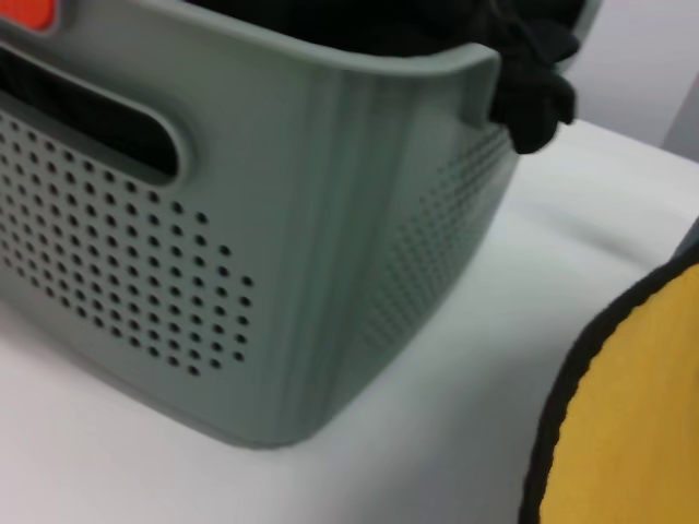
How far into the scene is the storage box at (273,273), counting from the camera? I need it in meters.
0.251 meters
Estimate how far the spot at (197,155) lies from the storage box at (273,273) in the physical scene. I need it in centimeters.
5.2 centimeters
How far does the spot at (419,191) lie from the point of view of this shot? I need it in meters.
0.267 meters
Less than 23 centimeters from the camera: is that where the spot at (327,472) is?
No
